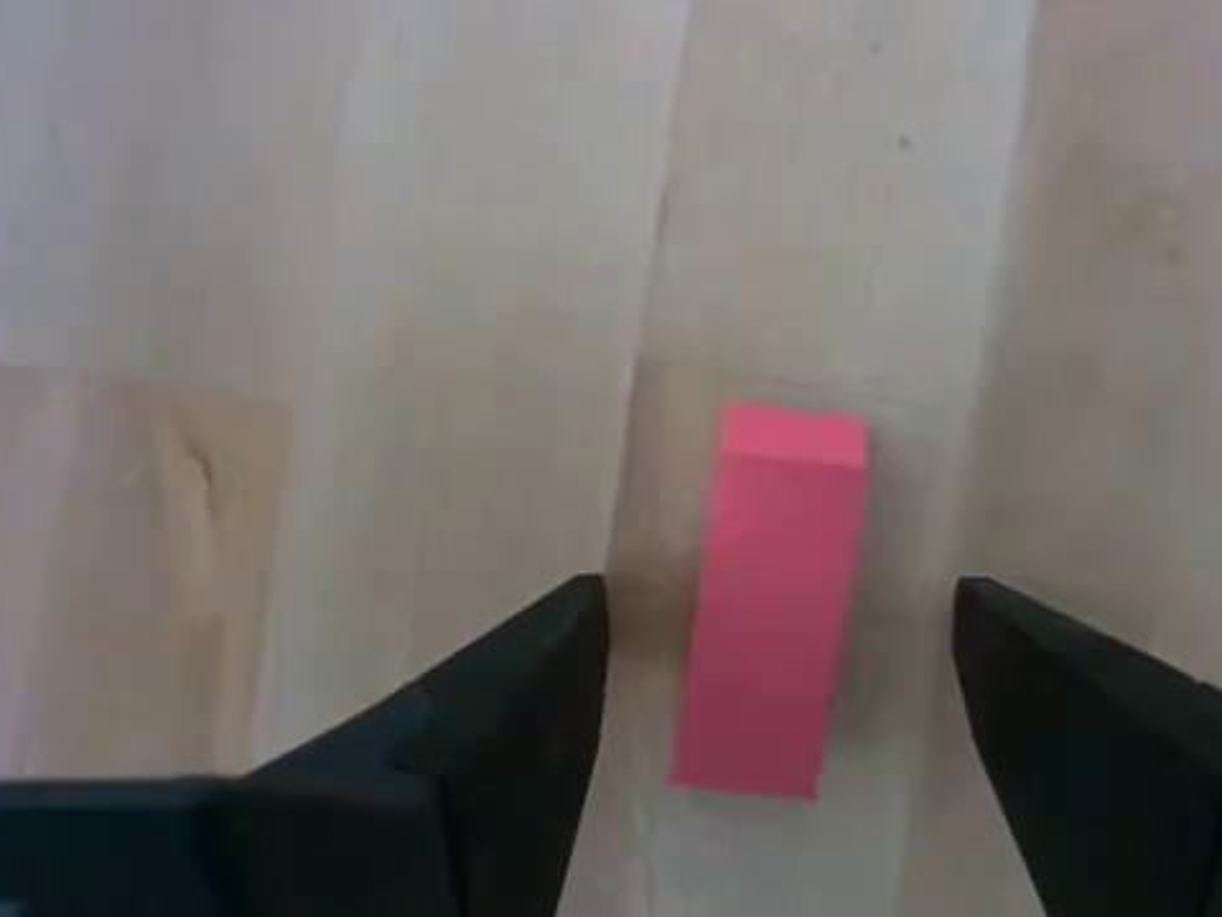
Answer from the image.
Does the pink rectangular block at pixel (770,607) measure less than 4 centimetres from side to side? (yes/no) yes
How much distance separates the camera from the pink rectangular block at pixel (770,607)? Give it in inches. That's 4.0 inches.
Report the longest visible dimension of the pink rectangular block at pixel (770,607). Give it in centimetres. 4.8 centimetres or so.
